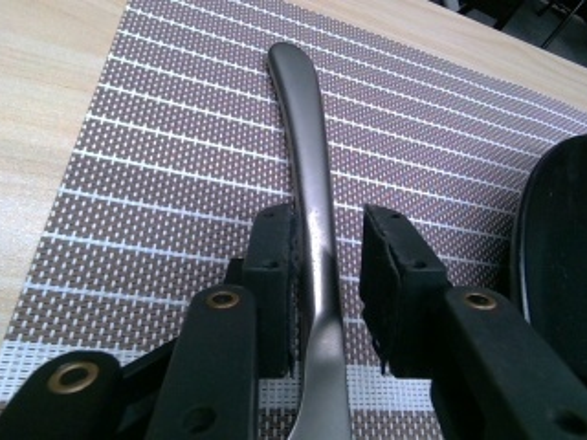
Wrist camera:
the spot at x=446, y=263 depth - 0.135 meters
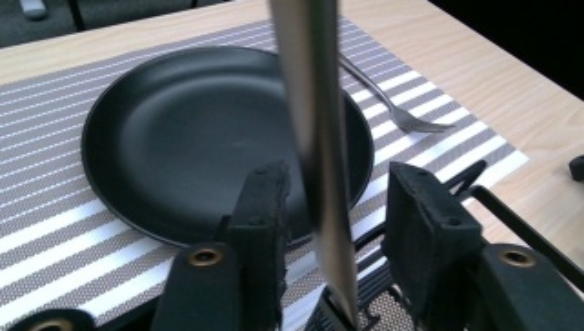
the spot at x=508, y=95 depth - 0.419 meters
